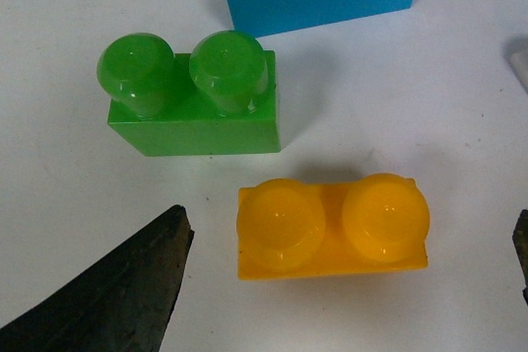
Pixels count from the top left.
Input: In the gripper's frame of reference, is the yellow block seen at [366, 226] up or down from the jaws' axis, and how much, in centimetres? Round it. Don't use digits.
Output: one centimetre down
Input: how far do I still have to push forward to be even with the yellow block
(in centimetres) Round it. Don't use digits.
Output: one centimetre
